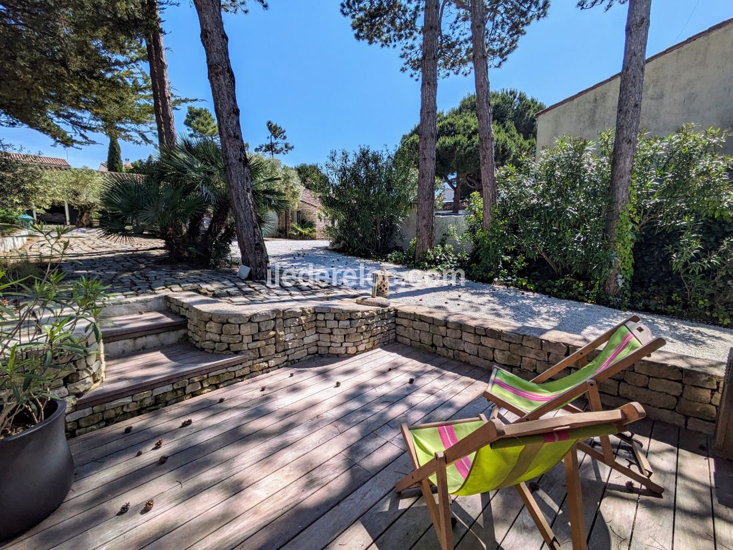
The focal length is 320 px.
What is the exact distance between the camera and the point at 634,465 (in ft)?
6.63

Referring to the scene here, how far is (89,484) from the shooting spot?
1822mm

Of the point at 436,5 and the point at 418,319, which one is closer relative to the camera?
the point at 418,319

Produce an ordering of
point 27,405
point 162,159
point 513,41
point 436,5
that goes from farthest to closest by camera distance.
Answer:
1. point 513,41
2. point 436,5
3. point 162,159
4. point 27,405

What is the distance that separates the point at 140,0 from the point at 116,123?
13.2 feet

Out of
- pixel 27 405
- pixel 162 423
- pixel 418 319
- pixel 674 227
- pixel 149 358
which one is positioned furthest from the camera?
pixel 674 227

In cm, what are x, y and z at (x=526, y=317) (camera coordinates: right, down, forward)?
(218, 57, 435)

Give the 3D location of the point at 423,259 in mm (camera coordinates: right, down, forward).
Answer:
(1454, -391, 8141)

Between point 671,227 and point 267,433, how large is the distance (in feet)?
20.4

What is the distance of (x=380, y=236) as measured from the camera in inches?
399

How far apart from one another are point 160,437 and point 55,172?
686 inches

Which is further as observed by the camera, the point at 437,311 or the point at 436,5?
the point at 436,5

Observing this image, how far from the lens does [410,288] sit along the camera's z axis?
231 inches

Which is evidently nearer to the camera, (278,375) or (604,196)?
(278,375)

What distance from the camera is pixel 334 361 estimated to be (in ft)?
11.8

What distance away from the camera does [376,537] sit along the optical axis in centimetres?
153

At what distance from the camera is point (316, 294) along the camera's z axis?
484 centimetres

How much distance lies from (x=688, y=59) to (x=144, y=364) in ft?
39.3

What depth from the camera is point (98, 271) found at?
545cm

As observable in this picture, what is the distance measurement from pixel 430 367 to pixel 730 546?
2199 mm

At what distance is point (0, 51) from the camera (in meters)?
5.92

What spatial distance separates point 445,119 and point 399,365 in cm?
1681

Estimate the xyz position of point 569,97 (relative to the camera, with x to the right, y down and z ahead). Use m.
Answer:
(5.88, -5.16, 9.25)
